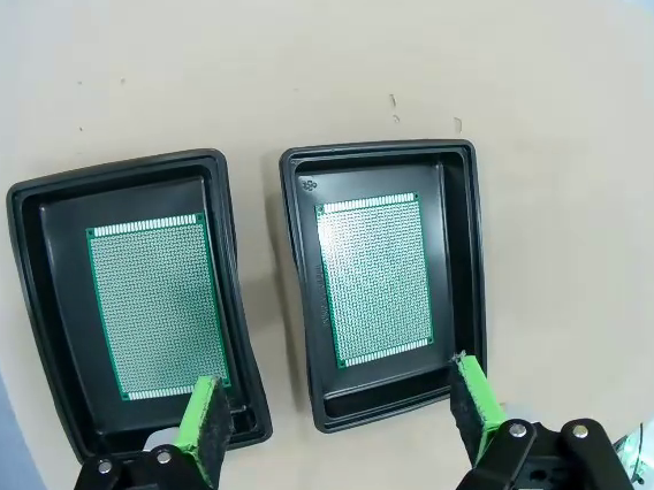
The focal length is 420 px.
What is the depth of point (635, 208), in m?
0.40
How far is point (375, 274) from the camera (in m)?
0.30
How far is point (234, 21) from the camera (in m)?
0.25
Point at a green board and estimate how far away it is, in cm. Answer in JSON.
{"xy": [373, 276], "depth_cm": 30.1}
